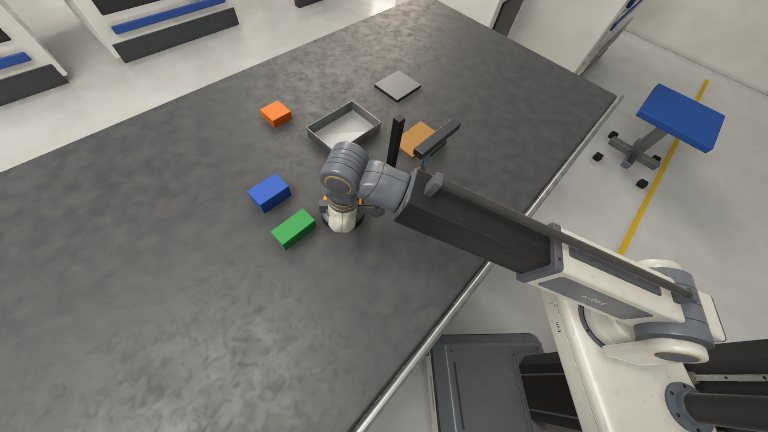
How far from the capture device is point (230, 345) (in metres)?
0.588

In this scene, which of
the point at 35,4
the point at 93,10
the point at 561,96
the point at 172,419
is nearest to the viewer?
the point at 172,419

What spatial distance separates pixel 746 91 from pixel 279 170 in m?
5.164

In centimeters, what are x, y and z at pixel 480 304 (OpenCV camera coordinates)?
(57.3, 52.5, 164.4)

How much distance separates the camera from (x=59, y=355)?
1.807 ft

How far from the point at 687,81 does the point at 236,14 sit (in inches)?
194.39

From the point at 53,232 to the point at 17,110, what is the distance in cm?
245.2

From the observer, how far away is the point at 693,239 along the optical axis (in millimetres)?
2035

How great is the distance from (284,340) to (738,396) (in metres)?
0.847

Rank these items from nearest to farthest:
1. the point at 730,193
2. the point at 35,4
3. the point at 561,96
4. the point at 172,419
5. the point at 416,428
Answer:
the point at 172,419, the point at 561,96, the point at 416,428, the point at 730,193, the point at 35,4

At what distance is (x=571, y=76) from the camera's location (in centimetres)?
122.7

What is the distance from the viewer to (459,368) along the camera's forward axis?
123.1 cm

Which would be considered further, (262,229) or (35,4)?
(35,4)

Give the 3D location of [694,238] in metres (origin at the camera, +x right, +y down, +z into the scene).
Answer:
(2.287, 0.166, 2.040)

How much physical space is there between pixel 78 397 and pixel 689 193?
3570 millimetres

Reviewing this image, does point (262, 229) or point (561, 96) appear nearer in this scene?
point (262, 229)

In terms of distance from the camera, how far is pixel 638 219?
2.068m

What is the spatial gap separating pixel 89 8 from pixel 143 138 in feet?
7.480

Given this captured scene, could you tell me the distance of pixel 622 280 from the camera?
46.8 centimetres

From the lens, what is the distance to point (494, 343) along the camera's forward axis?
4.264ft

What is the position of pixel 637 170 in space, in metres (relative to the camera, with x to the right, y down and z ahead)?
(2.140, -0.384, 2.338)

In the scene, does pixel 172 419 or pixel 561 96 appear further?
pixel 561 96

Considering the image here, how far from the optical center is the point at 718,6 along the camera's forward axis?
118.38 inches
